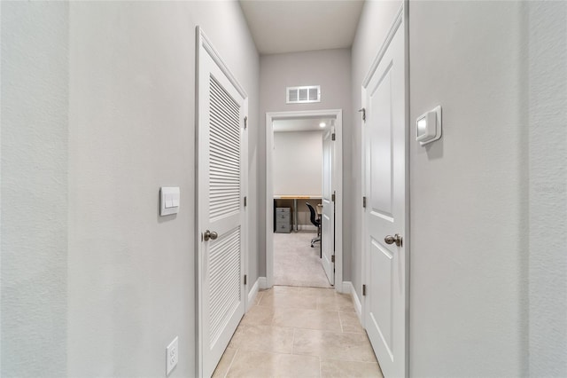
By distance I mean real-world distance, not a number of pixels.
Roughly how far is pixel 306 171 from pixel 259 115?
12.9ft

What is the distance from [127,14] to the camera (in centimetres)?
83

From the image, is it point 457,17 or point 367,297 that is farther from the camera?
point 367,297

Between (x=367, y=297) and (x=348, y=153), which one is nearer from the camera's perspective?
(x=367, y=297)

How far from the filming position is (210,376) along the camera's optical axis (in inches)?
57.9

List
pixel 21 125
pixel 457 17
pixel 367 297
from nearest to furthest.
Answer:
pixel 21 125
pixel 457 17
pixel 367 297

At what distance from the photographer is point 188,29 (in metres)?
1.23

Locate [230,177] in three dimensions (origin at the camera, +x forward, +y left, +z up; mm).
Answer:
(1893, 415, 94)

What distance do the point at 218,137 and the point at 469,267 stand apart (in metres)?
1.48

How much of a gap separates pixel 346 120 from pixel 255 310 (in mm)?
2226

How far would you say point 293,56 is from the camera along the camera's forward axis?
286 centimetres

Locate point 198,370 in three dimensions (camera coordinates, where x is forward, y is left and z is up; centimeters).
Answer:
(132, 47, -99)

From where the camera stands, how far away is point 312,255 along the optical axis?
4.21 m

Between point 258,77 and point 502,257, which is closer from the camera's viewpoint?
point 502,257

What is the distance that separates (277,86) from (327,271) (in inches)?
95.2

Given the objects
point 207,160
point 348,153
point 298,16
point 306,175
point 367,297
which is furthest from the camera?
point 306,175

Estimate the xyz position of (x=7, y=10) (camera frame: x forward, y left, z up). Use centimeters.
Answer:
(49, 57, 37)

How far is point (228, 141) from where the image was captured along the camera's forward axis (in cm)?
182

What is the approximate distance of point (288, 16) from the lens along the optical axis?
7.57 ft

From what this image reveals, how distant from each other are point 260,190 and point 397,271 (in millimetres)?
1794

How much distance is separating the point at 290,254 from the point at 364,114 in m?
2.95

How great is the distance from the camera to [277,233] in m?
6.20

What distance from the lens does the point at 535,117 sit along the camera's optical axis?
1.67 feet
